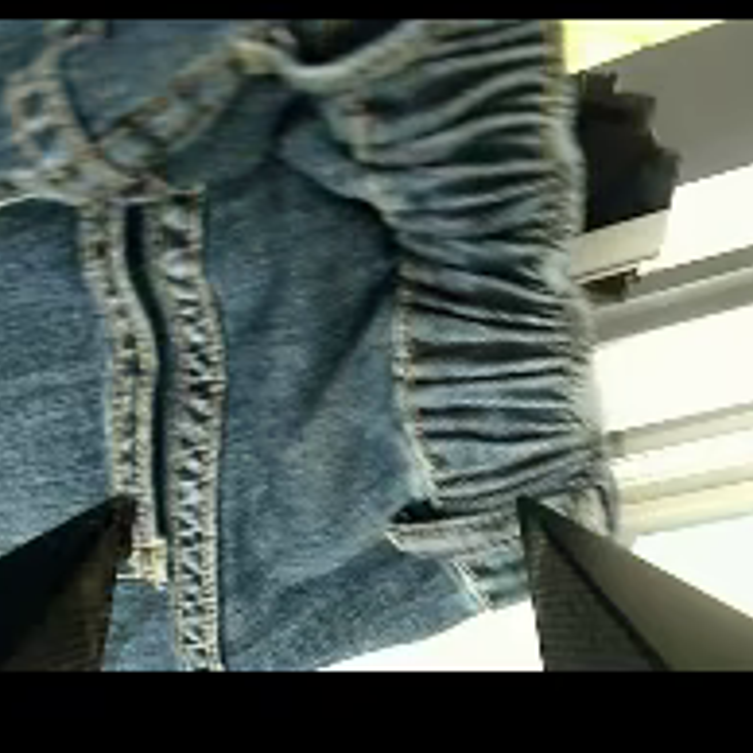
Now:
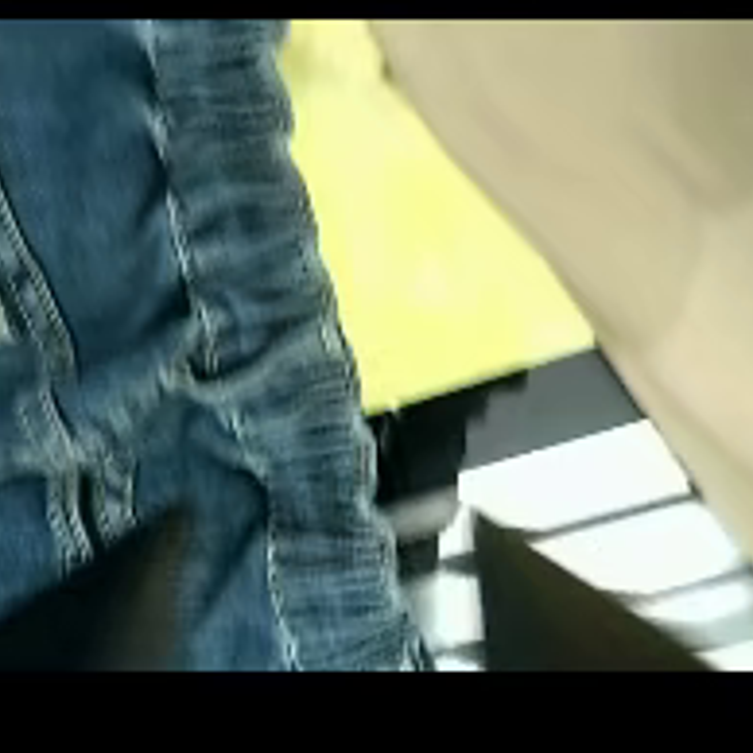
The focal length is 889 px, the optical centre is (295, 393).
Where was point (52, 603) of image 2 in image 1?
on the gripper
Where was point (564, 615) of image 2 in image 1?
on the gripper
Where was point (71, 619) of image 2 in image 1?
on the gripper
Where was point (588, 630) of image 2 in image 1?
on the gripper
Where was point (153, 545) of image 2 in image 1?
on the gripper
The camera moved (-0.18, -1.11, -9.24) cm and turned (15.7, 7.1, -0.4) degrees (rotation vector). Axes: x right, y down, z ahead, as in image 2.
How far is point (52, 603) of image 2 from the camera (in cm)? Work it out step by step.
Same point in image 1: it moves with the camera, so can't triangulate
Depth by eye ≈ 11.9 cm
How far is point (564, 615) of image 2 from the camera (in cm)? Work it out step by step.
Same point in image 1: it moves with the camera, so can't triangulate
Depth by eye ≈ 11.6 cm
